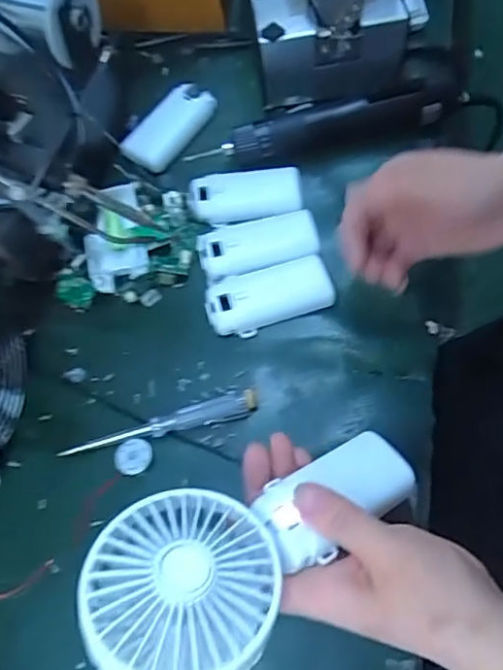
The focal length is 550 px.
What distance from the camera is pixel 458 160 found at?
0.340m

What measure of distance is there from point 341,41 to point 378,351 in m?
0.257

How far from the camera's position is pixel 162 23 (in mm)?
563

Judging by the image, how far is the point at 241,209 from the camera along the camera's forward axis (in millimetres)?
457

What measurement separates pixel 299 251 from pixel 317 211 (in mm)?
45

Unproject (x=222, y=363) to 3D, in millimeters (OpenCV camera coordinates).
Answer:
(-21, 21, 418)

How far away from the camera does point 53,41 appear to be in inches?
15.49

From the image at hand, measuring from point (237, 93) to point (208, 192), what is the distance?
12.2 cm

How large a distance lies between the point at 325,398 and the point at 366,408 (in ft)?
0.098

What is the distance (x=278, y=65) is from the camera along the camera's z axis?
45.3cm

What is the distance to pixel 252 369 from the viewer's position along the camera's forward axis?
41.4 centimetres

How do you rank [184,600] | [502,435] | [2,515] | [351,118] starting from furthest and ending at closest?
[351,118] > [2,515] > [502,435] > [184,600]

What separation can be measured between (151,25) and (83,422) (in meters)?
0.418

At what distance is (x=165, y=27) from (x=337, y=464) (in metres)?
0.491

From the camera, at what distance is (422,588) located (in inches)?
10.40

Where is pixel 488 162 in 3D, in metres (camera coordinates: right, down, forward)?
(0.152, -0.110, 0.338)

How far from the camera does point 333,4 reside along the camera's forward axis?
0.418m

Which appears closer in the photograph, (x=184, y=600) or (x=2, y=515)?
(x=184, y=600)

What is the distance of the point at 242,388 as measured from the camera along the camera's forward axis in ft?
1.350

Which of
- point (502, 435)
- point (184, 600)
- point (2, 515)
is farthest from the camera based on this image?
point (2, 515)

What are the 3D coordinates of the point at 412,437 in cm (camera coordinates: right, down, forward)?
(11.3, 7.1, 38.8)

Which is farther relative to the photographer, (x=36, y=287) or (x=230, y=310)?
(x=36, y=287)

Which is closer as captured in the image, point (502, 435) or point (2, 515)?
point (502, 435)
